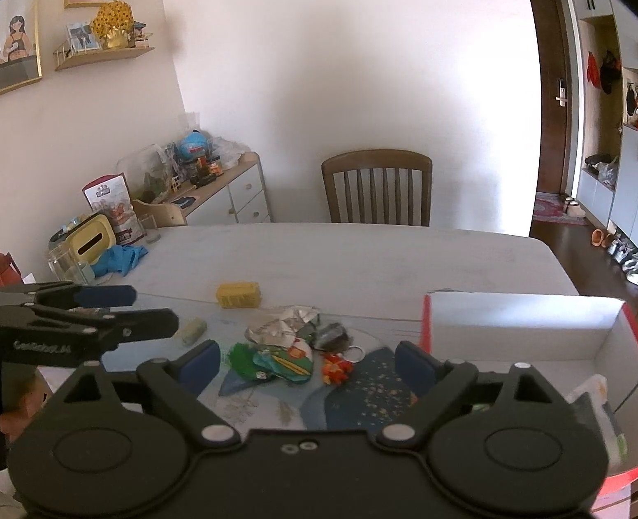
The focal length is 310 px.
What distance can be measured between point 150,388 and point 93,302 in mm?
202

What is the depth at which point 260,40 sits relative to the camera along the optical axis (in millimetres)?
1055

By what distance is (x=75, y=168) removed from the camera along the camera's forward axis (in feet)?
2.55

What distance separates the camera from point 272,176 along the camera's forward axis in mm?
1416

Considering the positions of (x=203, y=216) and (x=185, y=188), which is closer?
(x=203, y=216)

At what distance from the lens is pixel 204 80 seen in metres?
1.20

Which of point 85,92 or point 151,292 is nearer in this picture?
point 151,292

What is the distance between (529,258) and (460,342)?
0.32 meters

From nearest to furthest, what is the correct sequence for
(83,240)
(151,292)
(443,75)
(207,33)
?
(151,292)
(83,240)
(443,75)
(207,33)

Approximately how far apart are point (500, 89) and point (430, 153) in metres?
0.43

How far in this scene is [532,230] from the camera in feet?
6.49

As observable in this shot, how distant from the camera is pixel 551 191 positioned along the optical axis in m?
2.39

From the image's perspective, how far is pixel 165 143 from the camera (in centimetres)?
120.6

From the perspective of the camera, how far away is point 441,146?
1148 millimetres

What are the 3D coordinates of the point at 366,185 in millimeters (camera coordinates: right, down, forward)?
(202, -317, 1271)

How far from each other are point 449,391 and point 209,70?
60.40 inches

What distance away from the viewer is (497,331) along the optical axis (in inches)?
12.25

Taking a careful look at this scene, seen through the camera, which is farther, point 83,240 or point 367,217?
point 367,217

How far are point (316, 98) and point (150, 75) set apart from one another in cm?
76.5

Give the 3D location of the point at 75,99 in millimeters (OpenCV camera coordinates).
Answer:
(-852, -584, 707)

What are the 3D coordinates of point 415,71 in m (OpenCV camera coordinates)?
(0.385, -0.745, 1.003)

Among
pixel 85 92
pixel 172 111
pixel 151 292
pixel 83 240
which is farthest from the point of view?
pixel 172 111

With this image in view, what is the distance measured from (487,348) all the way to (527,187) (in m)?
1.16
